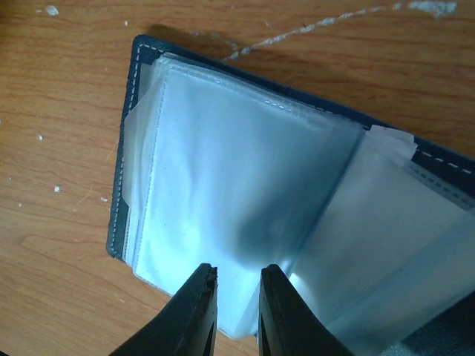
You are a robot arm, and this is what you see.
To reach the stitched blue cover @ column 449, row 335, how far do I go left or right, up or down, forward or back? Answer: 6.4 centimeters to the right / 1.1 centimeters down / 1.3 centimeters back.
